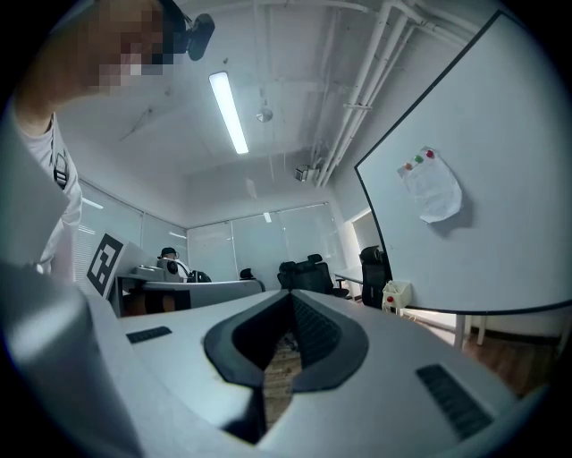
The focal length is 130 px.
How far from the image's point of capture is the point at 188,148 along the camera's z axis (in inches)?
88.83

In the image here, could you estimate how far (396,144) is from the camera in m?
0.492

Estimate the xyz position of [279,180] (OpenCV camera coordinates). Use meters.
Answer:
(-0.234, -1.127, 3.197)

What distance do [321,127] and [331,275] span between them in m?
3.077

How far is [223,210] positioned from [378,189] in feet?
10.190

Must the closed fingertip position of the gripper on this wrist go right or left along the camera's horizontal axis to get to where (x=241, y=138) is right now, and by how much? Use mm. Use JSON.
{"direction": "left", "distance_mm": 643}

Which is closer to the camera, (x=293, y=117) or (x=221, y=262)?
(x=293, y=117)

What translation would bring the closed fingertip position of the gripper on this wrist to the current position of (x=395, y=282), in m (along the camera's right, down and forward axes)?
(0.567, 0.241, 0.466)

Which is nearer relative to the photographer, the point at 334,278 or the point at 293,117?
the point at 293,117

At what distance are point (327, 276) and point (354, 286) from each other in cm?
70.1

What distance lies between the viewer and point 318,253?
2.856 m

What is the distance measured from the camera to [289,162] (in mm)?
3259

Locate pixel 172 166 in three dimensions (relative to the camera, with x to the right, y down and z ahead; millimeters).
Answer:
(-2838, -1447, 2521)

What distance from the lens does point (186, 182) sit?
310.5 cm

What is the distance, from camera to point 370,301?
1.238 meters

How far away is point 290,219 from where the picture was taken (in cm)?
301.8

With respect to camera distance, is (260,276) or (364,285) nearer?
(364,285)

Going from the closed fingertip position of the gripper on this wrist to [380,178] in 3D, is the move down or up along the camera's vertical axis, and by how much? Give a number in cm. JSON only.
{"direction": "up", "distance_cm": 31.5}

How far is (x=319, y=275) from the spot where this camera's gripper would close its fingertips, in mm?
2116

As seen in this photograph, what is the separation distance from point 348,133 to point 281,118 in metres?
1.326

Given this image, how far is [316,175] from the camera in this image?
3.072 meters

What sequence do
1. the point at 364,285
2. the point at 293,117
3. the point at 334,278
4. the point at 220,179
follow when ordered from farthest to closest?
the point at 220,179, the point at 334,278, the point at 293,117, the point at 364,285

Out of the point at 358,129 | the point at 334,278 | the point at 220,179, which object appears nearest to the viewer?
the point at 358,129

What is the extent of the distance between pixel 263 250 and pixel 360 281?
1966 millimetres

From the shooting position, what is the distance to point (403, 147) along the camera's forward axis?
461 mm

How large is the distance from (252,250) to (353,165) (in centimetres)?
260.3

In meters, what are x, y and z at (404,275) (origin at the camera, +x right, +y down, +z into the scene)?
(0.594, 0.256, 0.547)
